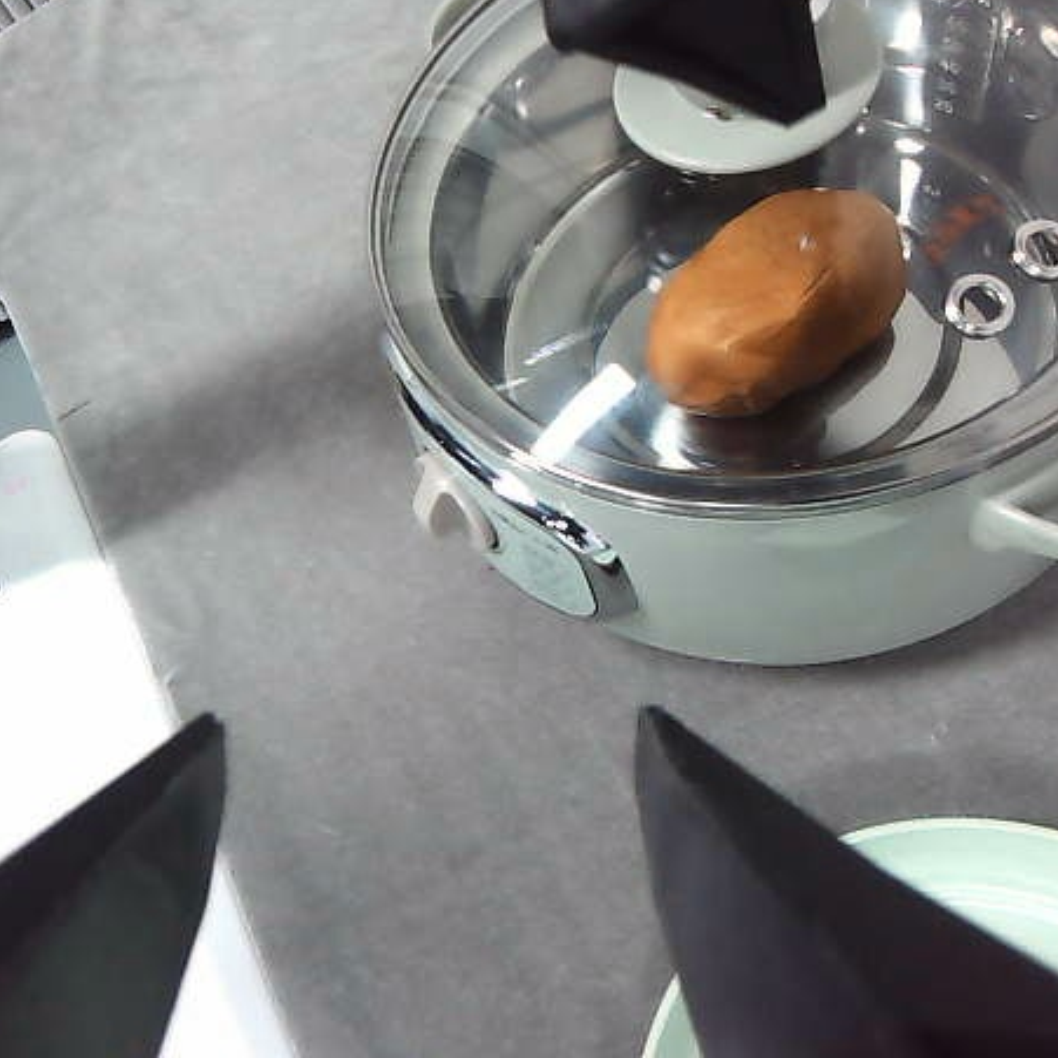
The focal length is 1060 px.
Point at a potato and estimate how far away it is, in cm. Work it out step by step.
Position in the image: (794, 289)
Opposite edges: (658, 380), (894, 222)
Apparent size = sqrt((894 - 658)**2 + (380 - 222)**2) = 284 px
Real size ~ 8.9 cm
Depth = focal length * real size / apparent size = 1060 * 8.9 / 284 = 33.2 cm
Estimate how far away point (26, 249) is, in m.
0.600
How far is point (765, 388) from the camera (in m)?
0.347
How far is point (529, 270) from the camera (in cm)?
42.7
